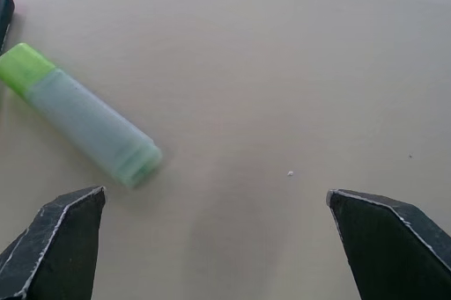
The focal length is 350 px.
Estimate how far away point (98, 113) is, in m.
0.160
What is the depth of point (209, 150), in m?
0.159
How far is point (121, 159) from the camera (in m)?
0.149
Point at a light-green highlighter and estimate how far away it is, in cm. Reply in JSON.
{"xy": [118, 147], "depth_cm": 15.1}
